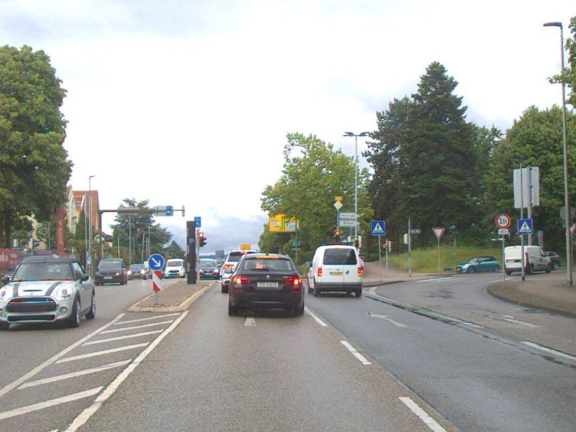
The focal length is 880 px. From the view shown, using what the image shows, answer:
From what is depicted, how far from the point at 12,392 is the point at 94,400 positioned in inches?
52.8

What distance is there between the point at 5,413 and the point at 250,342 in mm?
6901

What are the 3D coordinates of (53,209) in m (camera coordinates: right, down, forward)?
(-19.95, -0.50, 74.60)

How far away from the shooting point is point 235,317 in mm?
20702

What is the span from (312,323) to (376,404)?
10152 mm

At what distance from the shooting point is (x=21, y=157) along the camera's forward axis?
6716 cm

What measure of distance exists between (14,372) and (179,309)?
11.3 metres

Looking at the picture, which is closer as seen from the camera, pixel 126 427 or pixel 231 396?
pixel 126 427

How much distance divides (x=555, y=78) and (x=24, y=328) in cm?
2184

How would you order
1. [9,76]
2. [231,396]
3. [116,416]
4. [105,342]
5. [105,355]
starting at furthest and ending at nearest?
[9,76] > [105,342] > [105,355] > [231,396] > [116,416]

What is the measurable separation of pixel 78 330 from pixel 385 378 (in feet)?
29.7

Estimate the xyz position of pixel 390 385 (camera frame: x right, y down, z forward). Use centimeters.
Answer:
(120, 190, 1031)

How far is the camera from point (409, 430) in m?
7.64

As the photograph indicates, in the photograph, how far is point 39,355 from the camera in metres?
13.5

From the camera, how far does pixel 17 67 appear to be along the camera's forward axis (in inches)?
2745

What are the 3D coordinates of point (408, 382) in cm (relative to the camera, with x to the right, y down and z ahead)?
(145, 191, 1058)

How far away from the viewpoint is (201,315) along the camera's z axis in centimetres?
2146

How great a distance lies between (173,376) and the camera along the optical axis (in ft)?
35.5

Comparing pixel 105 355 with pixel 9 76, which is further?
pixel 9 76

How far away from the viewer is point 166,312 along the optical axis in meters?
22.5

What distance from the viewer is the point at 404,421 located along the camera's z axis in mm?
8057

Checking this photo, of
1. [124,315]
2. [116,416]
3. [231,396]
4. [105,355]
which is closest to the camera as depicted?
[116,416]

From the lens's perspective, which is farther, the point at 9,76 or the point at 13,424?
the point at 9,76
